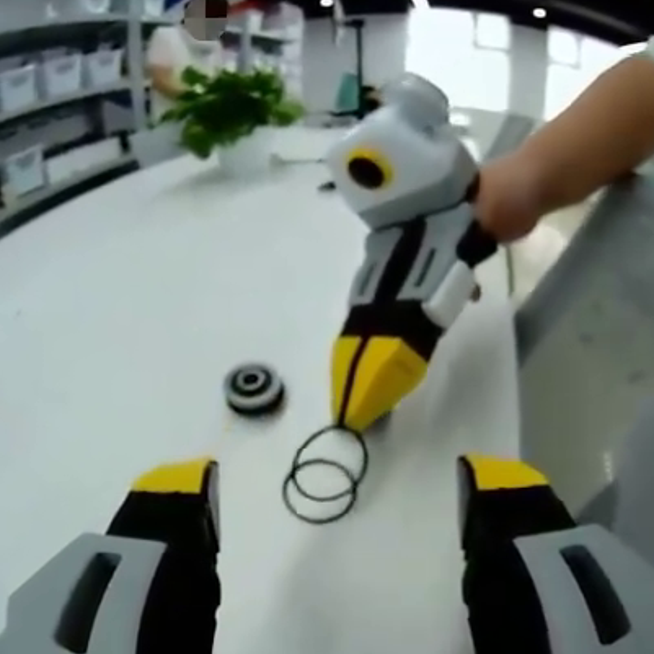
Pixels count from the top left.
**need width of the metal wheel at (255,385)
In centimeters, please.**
roughly 4.1 centimeters

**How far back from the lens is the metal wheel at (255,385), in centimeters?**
roughly 22.8 centimeters

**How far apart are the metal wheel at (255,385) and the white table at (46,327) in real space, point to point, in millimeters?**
roughly 306 millimeters

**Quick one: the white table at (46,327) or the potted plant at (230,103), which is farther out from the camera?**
the potted plant

